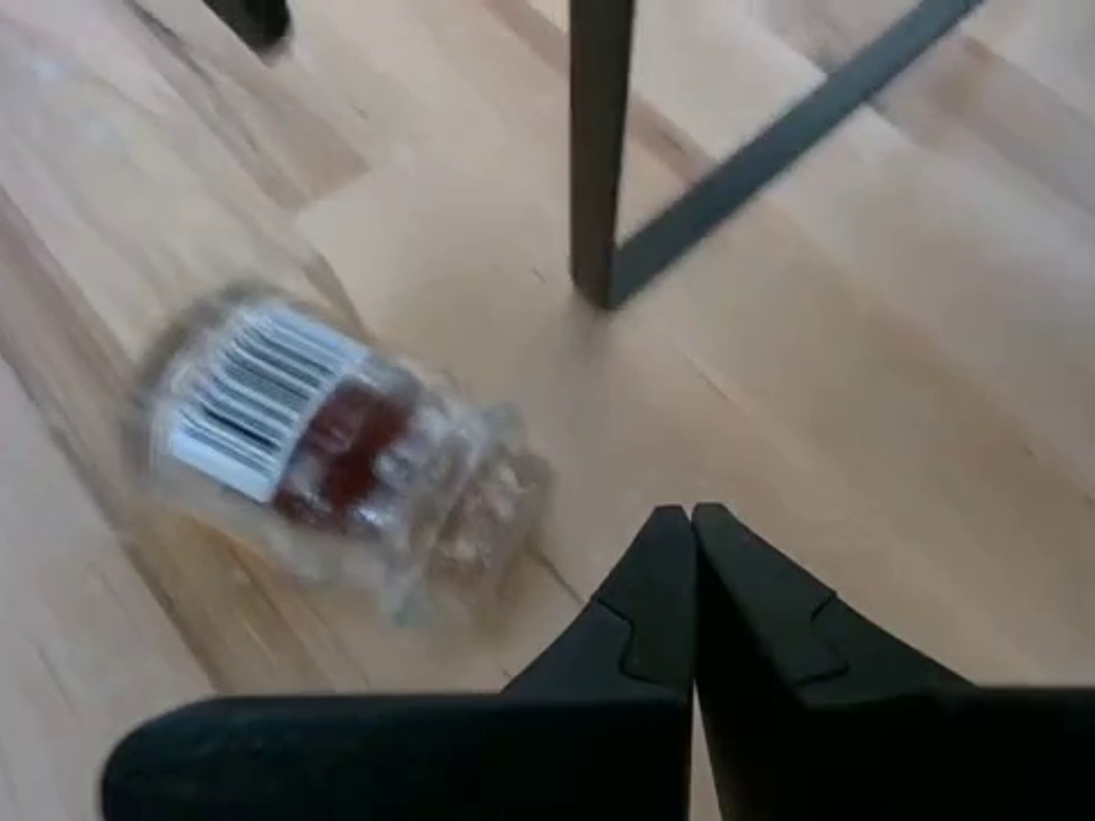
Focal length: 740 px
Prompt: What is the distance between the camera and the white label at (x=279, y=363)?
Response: 4.4 in

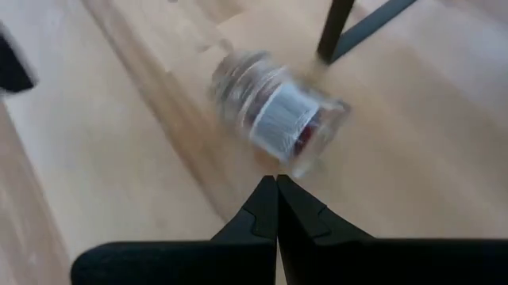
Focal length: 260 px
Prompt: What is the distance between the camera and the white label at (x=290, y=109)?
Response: 4.1 in

